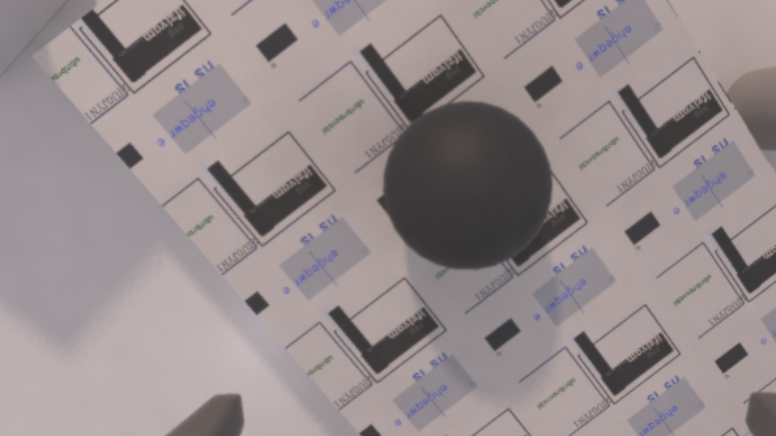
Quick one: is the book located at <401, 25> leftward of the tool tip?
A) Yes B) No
A
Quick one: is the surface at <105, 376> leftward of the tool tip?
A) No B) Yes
B
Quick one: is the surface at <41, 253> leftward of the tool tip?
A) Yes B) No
A
